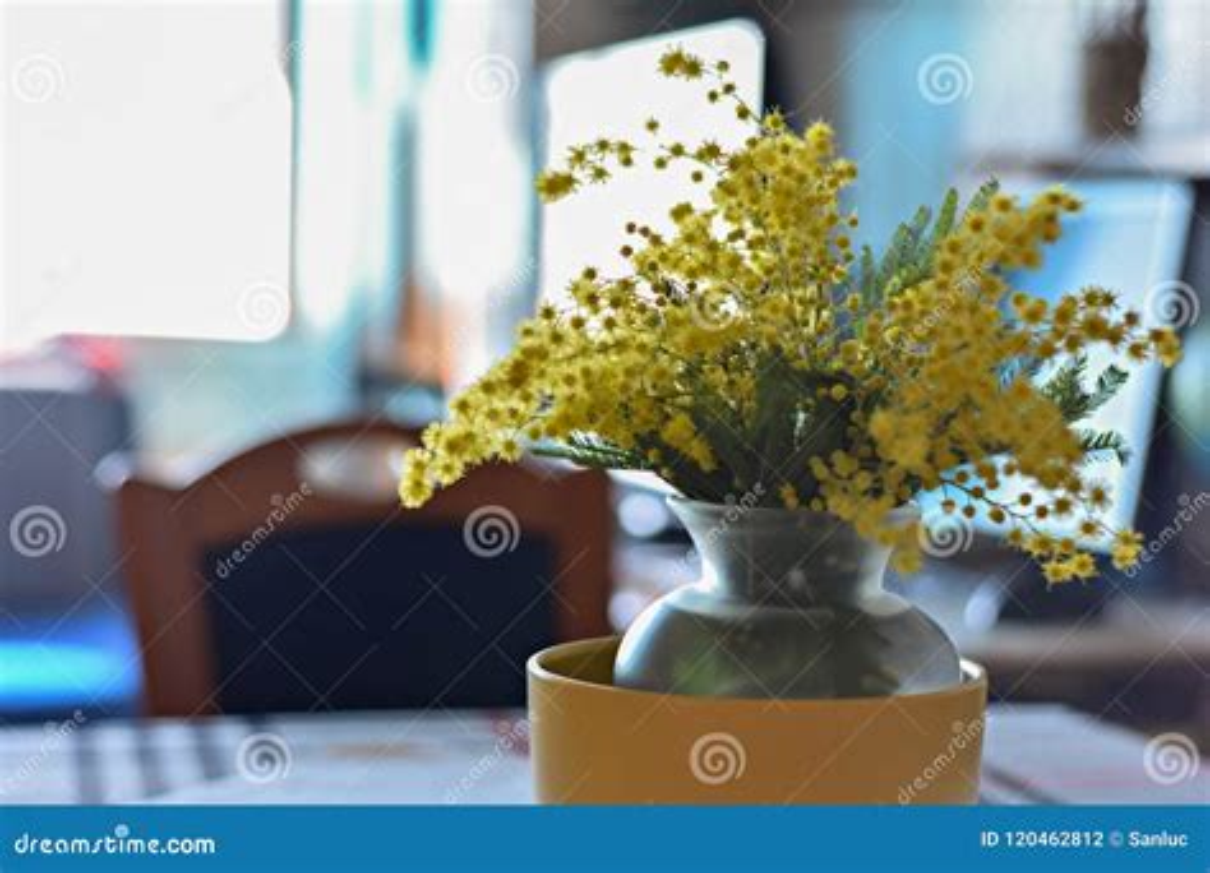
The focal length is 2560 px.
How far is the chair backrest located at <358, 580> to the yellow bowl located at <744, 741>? approximately 0.89 m
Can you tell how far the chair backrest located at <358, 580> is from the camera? approximately 1.96 m
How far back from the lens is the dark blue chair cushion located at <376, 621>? approximately 1.96 m
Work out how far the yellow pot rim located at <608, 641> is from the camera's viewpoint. approximately 1.25 m
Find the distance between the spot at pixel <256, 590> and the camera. approximately 1.95 m
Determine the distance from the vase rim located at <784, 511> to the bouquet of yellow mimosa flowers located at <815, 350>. approximately 0.07 m
